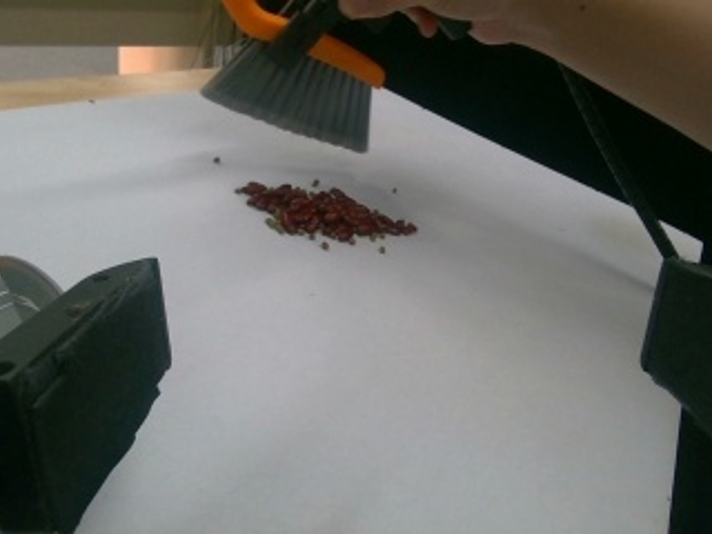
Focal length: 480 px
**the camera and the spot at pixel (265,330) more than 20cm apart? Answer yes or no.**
Yes.

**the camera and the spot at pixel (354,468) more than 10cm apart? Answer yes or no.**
Yes.

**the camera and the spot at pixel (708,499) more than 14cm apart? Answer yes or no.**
Yes.

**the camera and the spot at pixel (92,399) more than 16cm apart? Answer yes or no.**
No.

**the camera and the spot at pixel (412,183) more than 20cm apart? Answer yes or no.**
Yes.

